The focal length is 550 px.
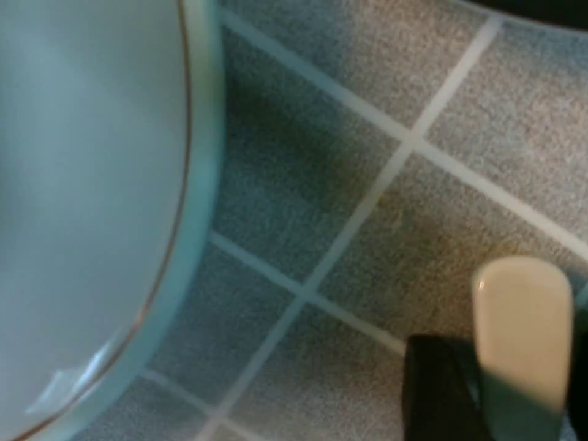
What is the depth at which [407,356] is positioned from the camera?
11.1cm

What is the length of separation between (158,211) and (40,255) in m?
0.030

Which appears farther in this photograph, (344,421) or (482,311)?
(344,421)

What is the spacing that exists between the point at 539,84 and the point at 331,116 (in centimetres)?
3.8

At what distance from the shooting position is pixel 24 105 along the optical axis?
0.103 meters

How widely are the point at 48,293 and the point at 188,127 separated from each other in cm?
4.8

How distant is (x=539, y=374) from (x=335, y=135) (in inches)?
2.39

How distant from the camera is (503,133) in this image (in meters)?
0.103

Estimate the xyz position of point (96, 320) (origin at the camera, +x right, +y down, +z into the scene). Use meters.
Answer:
(-0.038, 0.019, 0.109)

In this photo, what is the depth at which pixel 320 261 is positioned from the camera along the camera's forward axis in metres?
0.115

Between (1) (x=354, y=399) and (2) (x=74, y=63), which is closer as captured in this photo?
(2) (x=74, y=63)

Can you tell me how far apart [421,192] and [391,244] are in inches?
0.49

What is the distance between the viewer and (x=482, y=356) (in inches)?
4.21

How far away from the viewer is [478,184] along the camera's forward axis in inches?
4.20

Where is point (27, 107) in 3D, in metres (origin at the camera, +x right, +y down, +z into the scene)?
(-0.048, -0.021, 0.103)

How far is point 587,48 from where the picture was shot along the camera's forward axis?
0.097 m

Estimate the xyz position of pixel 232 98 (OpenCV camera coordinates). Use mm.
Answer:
(-12, -23, 107)

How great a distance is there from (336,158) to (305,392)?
0.179 feet

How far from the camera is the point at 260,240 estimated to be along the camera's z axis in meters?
0.115

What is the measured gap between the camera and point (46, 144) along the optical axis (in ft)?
0.342
